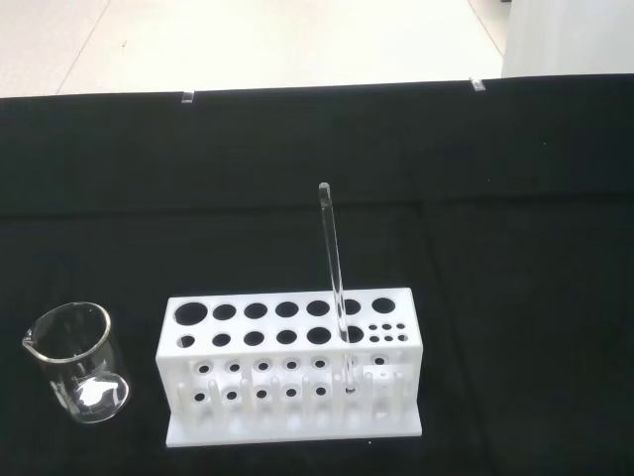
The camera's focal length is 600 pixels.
Measure point 378,100 to the white test tube rack near 291,367, straight line. Roughly is fine. about 23 inches
Measure point 271,93 to point 137,406, straight line. Roughly is fine. about 25 inches
Measure point 386,213 to point 362,135, straight line. Roughly is fine. about 8 inches
Measure point 226,178 to point 70,68, straight line. Roughly is fine. about 84 inches
ok so point 386,213 and the white test tube rack near 291,367, which one is further away from the camera in this shot point 386,213
Which is farther away in this picture, point 378,100 or point 226,178? point 378,100
